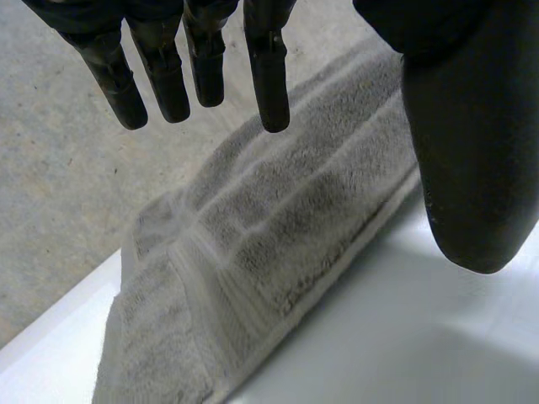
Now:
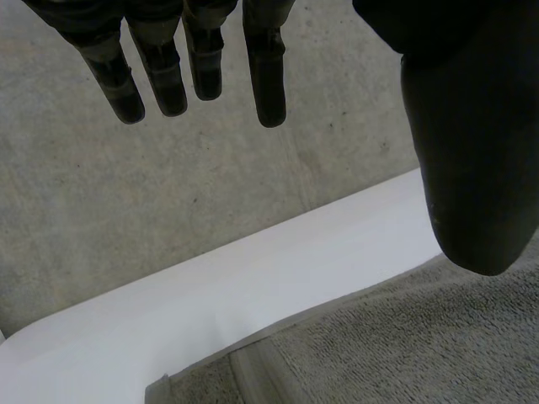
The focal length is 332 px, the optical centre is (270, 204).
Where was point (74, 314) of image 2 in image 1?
[26, 334]
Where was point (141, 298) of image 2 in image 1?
[90, 289]
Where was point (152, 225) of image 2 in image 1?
[78, 214]
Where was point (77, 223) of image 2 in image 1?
out of view
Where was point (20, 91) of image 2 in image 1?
out of view
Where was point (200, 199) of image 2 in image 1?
[121, 168]
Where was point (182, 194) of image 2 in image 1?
[97, 168]
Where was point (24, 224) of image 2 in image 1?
out of view
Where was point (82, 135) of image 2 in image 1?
out of view
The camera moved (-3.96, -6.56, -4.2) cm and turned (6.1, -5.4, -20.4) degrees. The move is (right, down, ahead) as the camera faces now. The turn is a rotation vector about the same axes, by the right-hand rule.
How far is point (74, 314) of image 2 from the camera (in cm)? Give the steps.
Same point in image 1: (26, 334)
Lens distortion: small
Without the rotation = (26, 334) rotated by (-6.1, 5.4, 20.4) degrees = (30, 279)
Parallax in x = 30 - 74 = -44 px
Pixels from centre = 30 - 270 = -240 px
Depth = (focal length * move right - pixels from centre * move ahead) / parallax = (332 * (-3.96) - (-240) * (-4.2)) / (-44) = (-1314.72 - 1008) / (-44) = -2322.72 / (-44) = 52.8 cm
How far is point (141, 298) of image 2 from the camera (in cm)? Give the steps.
Same point in image 1: (90, 289)
Lens distortion: small
Without the rotation = (90, 289) rotated by (-6.1, 5.4, 20.4) degrees = (101, 260)
Parallax in x = 101 - 141 = -40 px
Pixels from centre = 101 - 270 = -169 px
Depth = (focal length * move right - pixels from centre * move ahead) / parallax = (332 * (-3.96) - (-169) * (-4.2)) / (-40) = (-1314.72 - 709.8) / (-40) = -2024.52 / (-40) = 50.6 cm
